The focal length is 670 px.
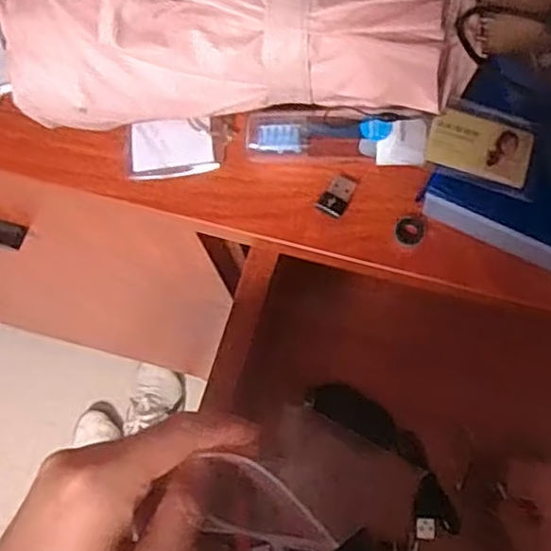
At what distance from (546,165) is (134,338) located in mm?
1259

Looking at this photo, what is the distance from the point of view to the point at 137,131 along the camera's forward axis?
36.8 cm

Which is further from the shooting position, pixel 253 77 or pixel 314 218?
pixel 314 218

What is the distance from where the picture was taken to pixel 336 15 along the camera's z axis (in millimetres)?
301

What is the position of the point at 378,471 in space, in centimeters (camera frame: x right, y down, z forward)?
(7.1, 13.3, 45.9)

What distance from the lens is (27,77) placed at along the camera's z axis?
326 mm

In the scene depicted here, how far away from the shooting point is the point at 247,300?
16.19 inches

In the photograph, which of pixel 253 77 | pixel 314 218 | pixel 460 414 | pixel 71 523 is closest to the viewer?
pixel 71 523

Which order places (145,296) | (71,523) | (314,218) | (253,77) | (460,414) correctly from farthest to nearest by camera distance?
(145,296), (460,414), (314,218), (253,77), (71,523)

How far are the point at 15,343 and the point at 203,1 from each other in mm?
1125

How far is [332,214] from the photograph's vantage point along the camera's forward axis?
0.347 meters

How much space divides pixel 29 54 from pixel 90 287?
1.182m

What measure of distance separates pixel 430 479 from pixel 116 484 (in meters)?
0.258

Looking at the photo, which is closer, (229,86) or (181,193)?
(229,86)

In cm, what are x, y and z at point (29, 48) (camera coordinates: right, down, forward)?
(-11.3, -10.5, 32.1)

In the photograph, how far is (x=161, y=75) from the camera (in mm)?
314

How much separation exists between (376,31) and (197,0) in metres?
0.083

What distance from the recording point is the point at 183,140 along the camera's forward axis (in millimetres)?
365

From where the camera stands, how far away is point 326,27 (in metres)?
0.302

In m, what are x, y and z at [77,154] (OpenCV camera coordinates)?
(-0.106, -0.065, 0.372)

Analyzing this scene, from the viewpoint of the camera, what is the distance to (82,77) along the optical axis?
31.5 cm

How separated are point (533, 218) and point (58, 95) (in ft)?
0.774

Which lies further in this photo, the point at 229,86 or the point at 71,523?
the point at 229,86
